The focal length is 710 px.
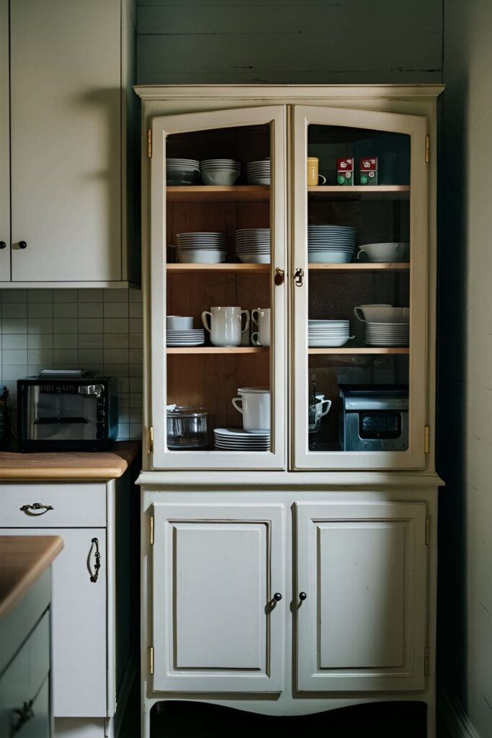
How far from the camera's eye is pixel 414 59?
103 inches

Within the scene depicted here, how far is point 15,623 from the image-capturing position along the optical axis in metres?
1.17

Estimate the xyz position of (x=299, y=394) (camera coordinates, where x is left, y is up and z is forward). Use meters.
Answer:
(-0.17, -0.08, 2.21)

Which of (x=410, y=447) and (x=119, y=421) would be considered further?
(x=119, y=421)

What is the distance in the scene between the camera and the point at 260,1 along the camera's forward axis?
8.66ft

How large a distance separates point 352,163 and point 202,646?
62.3 inches

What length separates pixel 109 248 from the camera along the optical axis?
91.9 inches

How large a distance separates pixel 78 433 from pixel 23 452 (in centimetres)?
20

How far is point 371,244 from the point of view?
2.22 m

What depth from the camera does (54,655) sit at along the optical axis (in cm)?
218

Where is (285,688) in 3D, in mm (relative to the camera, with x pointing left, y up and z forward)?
(-124, -1001, 2215)

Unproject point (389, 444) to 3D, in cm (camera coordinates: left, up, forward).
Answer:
(-45, -24, 223)

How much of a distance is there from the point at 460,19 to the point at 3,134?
1571 mm

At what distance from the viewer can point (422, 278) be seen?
2195 millimetres

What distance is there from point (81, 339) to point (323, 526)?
46.0 inches

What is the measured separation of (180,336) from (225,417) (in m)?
0.31

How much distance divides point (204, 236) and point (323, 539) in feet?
3.37

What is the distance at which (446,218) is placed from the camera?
2.53m

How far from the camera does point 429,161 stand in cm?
218

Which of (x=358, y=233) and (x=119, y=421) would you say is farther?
(x=119, y=421)

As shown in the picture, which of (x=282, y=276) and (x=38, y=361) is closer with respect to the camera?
(x=282, y=276)
